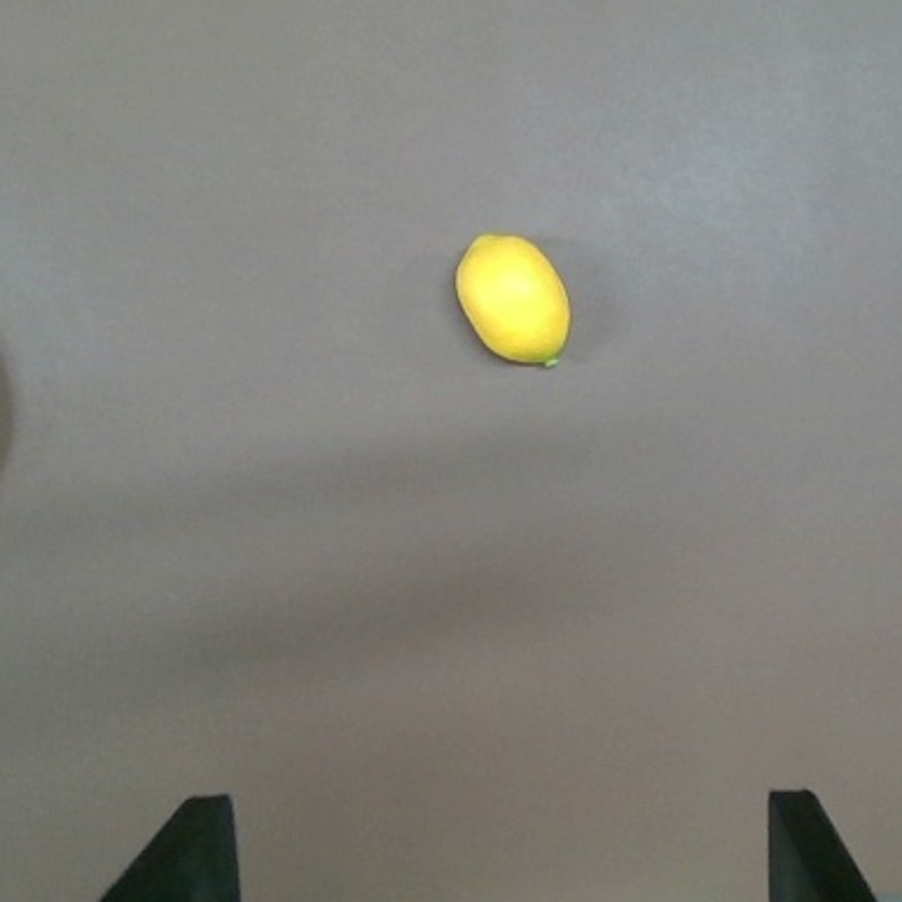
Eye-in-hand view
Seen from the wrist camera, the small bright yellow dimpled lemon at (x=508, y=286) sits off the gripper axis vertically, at 129 mm up.
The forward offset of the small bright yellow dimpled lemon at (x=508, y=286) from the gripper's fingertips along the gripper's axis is 409 mm.
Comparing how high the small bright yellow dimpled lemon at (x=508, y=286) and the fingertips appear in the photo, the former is higher.
